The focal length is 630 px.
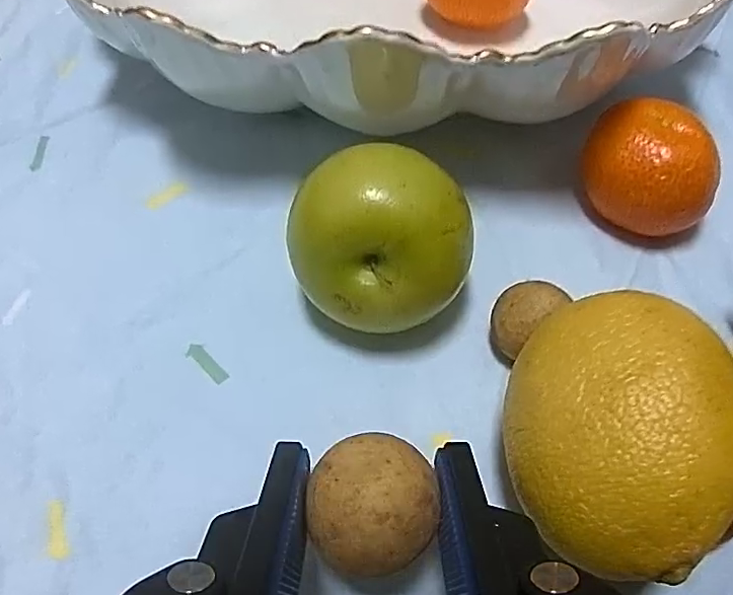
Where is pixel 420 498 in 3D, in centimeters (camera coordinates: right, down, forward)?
(0.9, 3.4, 10.1)

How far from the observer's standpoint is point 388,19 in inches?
9.72

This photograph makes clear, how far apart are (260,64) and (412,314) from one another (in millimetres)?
77

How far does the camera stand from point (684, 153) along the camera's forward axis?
0.533 ft

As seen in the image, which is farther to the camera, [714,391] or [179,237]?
[179,237]

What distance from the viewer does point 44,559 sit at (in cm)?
13.1

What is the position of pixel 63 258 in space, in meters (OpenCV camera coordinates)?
(-0.098, -0.013, 0.185)

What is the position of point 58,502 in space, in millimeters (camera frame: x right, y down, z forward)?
(-79, 52, 140)

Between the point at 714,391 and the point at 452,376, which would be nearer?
the point at 714,391

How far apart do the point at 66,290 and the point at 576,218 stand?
161 mm

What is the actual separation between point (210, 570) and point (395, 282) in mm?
86

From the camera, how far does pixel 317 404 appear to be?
6.14 inches

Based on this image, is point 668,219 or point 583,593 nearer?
point 583,593

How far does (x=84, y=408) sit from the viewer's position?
0.509ft

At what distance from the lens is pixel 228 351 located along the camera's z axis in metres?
0.165

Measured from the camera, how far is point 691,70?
0.759 feet

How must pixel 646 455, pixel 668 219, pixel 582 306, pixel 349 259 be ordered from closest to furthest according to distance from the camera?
1. pixel 646 455
2. pixel 582 306
3. pixel 349 259
4. pixel 668 219

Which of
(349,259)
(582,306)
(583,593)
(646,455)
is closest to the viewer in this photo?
(583,593)

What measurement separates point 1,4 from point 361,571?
0.369 m

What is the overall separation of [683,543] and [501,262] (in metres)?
0.102

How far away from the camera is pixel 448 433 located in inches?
5.93

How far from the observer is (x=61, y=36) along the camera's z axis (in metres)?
0.265

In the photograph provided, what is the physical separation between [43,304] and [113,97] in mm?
101
